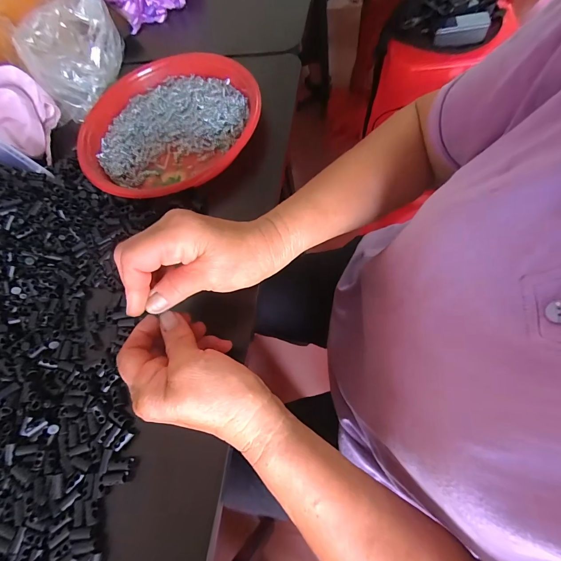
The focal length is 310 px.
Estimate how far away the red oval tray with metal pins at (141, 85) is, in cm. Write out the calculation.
Edge pixels: (81, 124), (257, 124)
Physical span ≈ 22.8 cm
Span in pixels = 257 - 81 = 176 px
Distance = focal length · physical span / span in pixels = 310 · 22.8 / 176 = 40.2 cm
